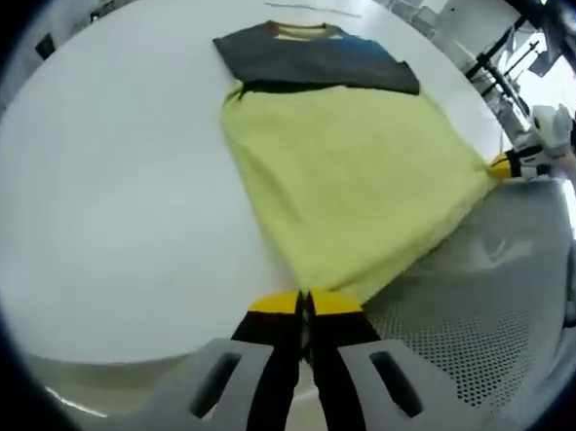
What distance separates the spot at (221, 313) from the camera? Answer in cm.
13.5 centimetres.
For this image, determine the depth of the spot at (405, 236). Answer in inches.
5.9 inches.
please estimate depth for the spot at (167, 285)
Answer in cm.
13.2 centimetres.
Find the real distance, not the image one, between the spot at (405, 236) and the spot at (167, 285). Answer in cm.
19.4 centimetres.
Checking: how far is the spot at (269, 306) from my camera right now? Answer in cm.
9.6 centimetres.
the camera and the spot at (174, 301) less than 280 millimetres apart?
Yes.
